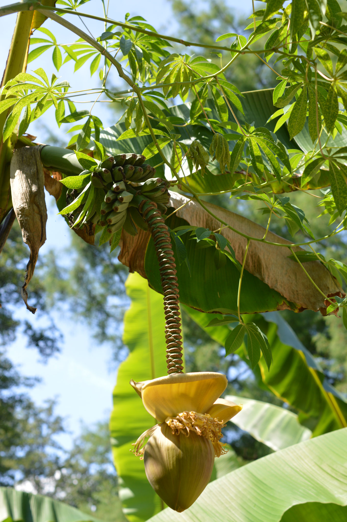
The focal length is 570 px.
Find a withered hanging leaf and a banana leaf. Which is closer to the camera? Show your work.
Withered hanging leaf: at (29, 204), depth ≈ 169.0 cm
Banana leaf: at (223, 279), depth ≈ 211.6 cm
Compare the depths: 169.0 < 211.6
Answer: withered hanging leaf
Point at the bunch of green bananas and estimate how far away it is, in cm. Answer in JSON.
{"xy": [115, 194], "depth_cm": 144.8}
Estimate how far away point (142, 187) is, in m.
1.477
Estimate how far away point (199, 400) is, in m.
1.245
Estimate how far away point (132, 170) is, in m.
1.484
